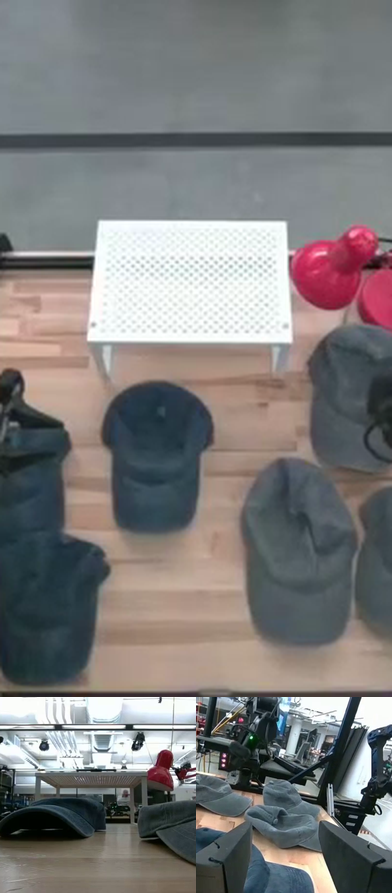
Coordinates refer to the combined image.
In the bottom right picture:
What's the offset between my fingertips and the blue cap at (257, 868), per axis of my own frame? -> Left 3.0 centimetres / down 14.2 centimetres / forward 12.2 centimetres
